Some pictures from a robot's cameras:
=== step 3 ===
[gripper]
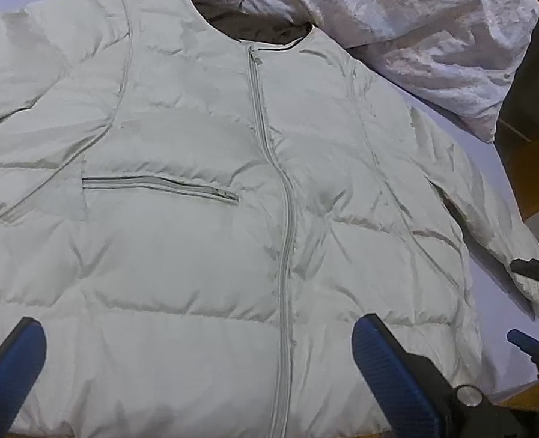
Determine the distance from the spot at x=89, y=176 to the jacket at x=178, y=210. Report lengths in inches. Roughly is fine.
3 inches
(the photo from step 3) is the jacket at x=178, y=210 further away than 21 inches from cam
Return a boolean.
false
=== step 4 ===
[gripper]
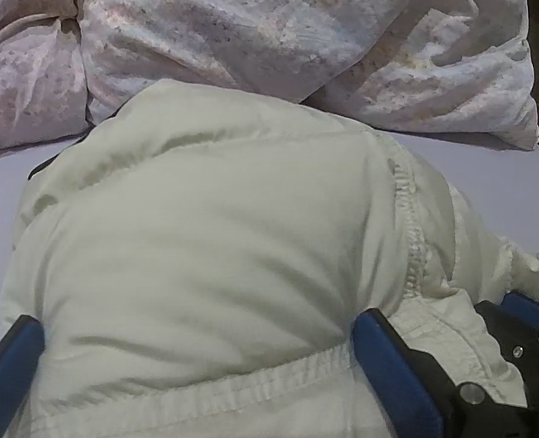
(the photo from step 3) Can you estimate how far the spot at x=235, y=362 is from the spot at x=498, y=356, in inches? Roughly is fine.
16 inches
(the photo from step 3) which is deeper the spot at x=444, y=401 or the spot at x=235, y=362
the spot at x=235, y=362
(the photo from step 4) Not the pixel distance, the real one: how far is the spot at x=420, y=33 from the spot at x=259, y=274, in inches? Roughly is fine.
13 inches
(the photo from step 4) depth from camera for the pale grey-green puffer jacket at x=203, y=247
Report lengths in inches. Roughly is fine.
4 inches
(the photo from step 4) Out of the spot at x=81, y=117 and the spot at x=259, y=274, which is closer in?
the spot at x=259, y=274
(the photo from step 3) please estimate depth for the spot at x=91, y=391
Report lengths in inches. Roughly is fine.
7 inches
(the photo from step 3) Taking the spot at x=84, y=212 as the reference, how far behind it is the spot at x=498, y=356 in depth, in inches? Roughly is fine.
7 inches
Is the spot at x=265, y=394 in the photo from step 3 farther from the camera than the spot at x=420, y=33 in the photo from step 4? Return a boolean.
false
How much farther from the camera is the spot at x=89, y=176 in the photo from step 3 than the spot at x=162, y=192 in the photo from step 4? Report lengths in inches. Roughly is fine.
6 inches
